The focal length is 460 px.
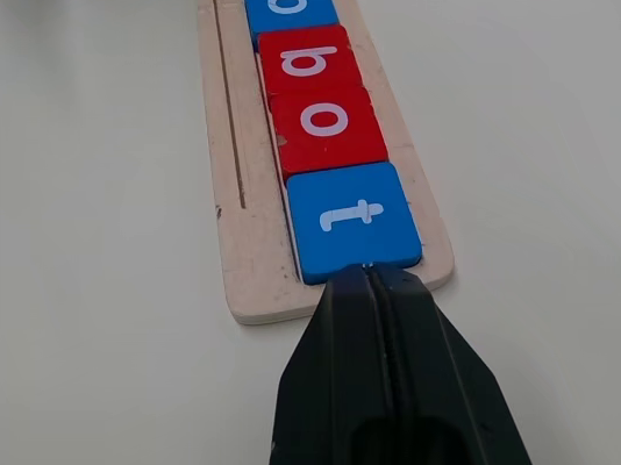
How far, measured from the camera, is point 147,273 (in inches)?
5.24

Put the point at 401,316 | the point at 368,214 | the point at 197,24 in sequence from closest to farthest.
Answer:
the point at 401,316, the point at 368,214, the point at 197,24

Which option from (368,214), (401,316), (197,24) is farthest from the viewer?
(197,24)

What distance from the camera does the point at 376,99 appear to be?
16.0 centimetres

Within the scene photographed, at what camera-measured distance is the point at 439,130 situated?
0.524 feet

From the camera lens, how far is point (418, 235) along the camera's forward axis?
12.7 centimetres

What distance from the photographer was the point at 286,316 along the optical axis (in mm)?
125

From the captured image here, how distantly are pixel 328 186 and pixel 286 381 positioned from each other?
0.08 meters

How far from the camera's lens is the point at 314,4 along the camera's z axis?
0.562ft

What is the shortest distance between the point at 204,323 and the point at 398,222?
0.06 meters

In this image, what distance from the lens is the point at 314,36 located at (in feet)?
0.54

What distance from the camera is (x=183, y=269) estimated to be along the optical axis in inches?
5.26

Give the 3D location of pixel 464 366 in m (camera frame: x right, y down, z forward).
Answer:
(0.023, 0.020, 0.067)

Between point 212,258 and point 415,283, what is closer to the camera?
point 415,283

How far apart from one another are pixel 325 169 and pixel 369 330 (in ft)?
0.25

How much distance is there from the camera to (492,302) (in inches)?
5.08

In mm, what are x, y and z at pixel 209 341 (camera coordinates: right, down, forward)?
(-27, 29, 124)

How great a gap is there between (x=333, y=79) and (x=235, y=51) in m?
0.04

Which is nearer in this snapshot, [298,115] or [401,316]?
[401,316]

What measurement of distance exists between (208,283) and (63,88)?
9.5cm

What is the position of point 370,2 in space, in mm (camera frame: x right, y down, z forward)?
(25, -96, 192)

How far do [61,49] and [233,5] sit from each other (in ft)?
0.22
